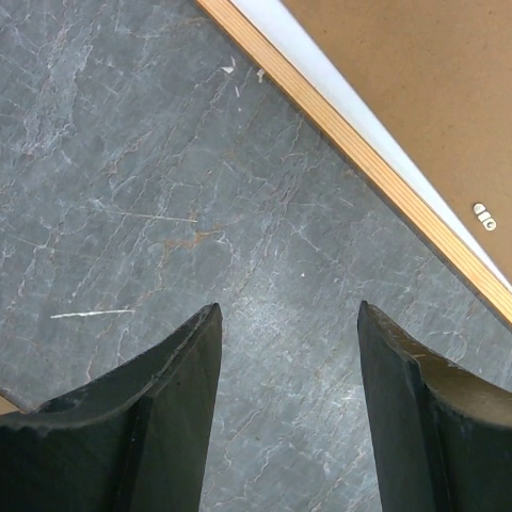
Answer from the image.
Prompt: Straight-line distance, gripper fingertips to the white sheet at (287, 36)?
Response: 26.2 cm

